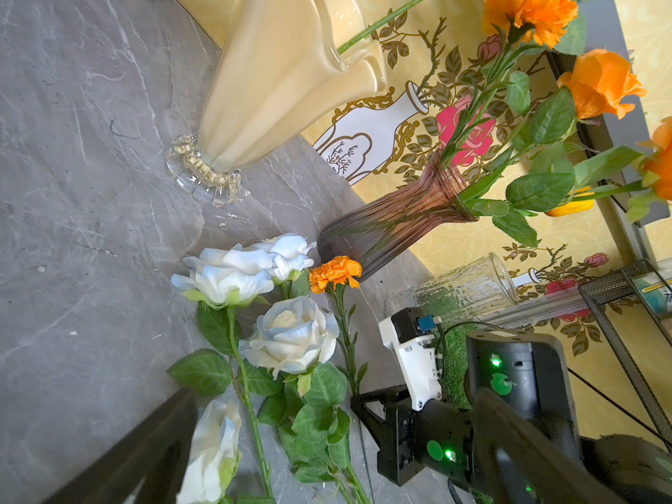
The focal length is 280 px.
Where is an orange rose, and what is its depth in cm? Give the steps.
Location: (601, 81)
Endpoints: (582, 55), (621, 118)
Apparent span = √((621 − 582)² + (118 − 55)²) = 74 px
Real span ≈ 7.5 cm
Distance = focal length × real span / apparent span = 280 × 7.5 / 74 = 28.4 cm
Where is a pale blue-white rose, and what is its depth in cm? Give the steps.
Location: (292, 342)
Endpoints: (261, 316), (323, 362)
Apparent span = √((323 − 261)² + (362 − 316)²) = 77 px
Real span ≈ 6.8 cm
Distance = focal length × real span / apparent span = 280 × 6.8 / 77 = 24.7 cm
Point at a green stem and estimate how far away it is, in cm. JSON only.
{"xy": [231, 308], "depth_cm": 27.4}
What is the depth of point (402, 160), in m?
0.602
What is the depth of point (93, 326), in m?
0.214
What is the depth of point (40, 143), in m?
0.238
